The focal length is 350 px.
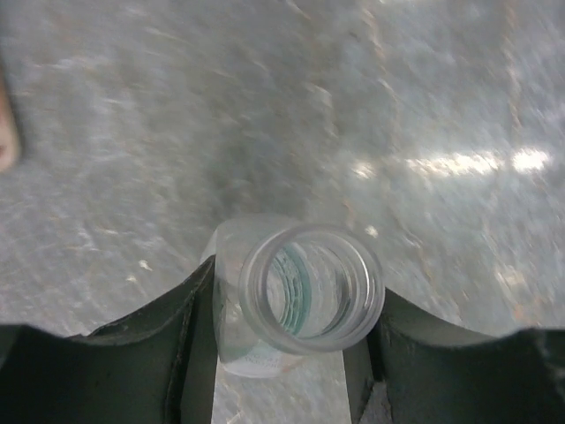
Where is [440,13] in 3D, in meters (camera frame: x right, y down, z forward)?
(0.083, -0.109, 0.187)

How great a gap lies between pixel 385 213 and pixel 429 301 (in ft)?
0.288

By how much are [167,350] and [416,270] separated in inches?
8.92

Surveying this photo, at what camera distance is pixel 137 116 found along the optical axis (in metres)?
0.248

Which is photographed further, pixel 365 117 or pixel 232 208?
pixel 232 208

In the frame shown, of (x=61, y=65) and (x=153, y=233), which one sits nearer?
(x=61, y=65)

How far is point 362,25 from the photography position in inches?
7.73

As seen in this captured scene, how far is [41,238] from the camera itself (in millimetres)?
324

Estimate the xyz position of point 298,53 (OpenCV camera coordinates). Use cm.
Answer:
(0.7, -9.7, 20.9)

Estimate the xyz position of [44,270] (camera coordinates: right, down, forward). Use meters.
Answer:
(-0.244, 0.058, 0.344)

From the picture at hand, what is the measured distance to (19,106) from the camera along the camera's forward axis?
26.2cm

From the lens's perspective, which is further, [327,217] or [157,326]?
[327,217]

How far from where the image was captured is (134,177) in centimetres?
27.2

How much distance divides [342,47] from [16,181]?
29.2cm

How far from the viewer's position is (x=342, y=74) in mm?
210

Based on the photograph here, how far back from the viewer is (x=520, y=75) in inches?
7.62

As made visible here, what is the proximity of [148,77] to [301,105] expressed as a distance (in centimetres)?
10.6

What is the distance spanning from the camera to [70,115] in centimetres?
25.7

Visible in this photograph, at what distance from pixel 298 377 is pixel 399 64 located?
297 millimetres

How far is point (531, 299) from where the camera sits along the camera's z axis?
0.258 m

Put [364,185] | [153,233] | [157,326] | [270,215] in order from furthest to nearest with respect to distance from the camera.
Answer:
[153,233]
[270,215]
[364,185]
[157,326]

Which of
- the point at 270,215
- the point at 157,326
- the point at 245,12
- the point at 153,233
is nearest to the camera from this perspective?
the point at 157,326

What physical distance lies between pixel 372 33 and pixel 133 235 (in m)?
0.243
